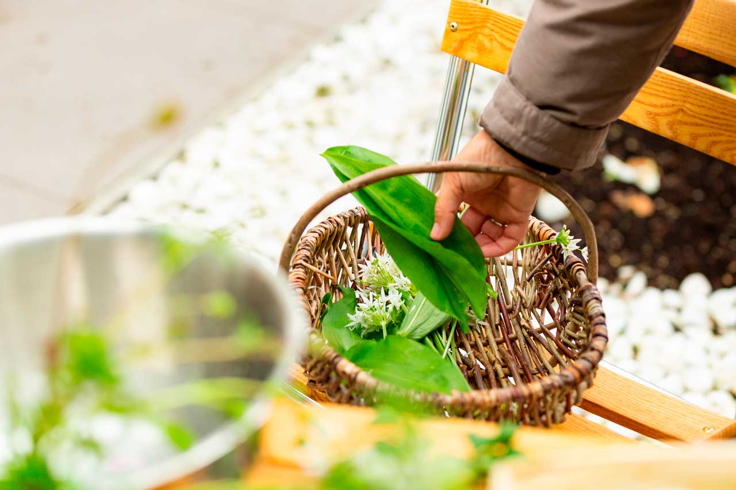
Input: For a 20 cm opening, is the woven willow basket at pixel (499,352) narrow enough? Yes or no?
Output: No
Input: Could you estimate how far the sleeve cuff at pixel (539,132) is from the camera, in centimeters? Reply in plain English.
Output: From the lens, the sleeve cuff at pixel (539,132) is about 96.7 cm away.
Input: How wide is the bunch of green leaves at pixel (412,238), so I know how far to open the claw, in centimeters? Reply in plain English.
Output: The bunch of green leaves at pixel (412,238) is approximately 7.3 cm in width.
